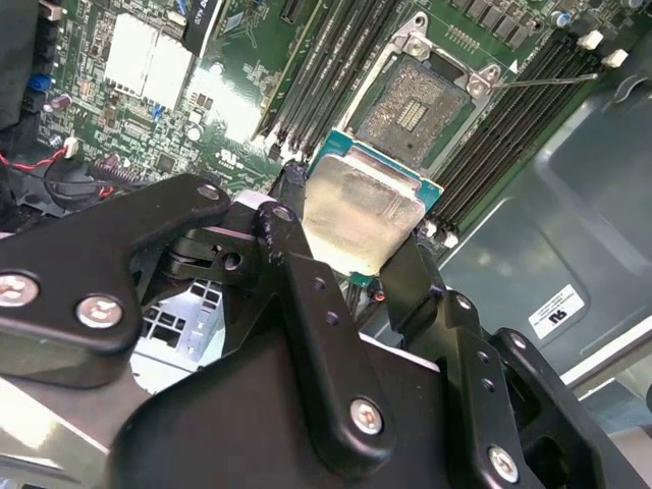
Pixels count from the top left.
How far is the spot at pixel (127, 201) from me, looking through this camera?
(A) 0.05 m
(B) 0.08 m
(B) 0.08 m
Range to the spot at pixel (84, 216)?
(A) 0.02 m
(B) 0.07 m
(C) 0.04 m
(B) 0.07 m
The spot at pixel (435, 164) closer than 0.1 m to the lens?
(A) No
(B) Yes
(A) No
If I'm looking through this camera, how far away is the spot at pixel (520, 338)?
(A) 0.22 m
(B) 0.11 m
(B) 0.11 m
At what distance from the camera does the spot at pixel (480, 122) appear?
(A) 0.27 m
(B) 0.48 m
(A) 0.27 m
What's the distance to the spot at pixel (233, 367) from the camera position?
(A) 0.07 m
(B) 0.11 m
(A) 0.07 m
